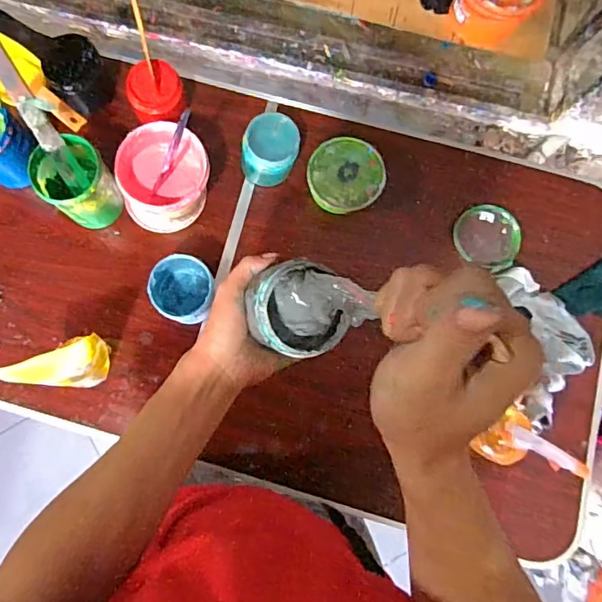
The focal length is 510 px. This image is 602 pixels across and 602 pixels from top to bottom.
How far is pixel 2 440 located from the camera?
4.541 ft

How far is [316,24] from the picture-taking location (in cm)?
145.1

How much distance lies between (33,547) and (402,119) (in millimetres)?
1462

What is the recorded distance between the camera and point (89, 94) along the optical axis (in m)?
0.755

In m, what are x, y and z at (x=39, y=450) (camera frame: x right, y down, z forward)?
(-0.748, 0.423, 1.414)

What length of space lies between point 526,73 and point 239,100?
3.580 feet

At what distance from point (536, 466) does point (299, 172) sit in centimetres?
55.9

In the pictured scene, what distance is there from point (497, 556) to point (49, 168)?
26.84 inches

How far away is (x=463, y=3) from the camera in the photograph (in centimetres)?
138.9

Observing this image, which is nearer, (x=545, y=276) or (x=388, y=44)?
(x=545, y=276)

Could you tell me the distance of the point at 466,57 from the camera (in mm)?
1509

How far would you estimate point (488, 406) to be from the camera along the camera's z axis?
25.7cm

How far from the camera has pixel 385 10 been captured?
148.2 centimetres

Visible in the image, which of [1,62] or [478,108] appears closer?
[1,62]

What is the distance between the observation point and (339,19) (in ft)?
4.793

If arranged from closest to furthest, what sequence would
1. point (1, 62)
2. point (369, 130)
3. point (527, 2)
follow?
point (1, 62), point (369, 130), point (527, 2)

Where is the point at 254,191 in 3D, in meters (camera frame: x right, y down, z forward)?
(-0.078, -0.179, 0.813)

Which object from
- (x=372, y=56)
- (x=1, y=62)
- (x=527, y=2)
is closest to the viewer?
(x=1, y=62)

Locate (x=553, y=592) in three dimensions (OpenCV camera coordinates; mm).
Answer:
(636, 742, 1478)

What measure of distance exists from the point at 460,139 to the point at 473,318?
1.517 meters

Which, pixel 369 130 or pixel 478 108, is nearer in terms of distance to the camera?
pixel 369 130

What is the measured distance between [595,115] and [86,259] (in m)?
1.459

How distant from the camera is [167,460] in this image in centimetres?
43.6
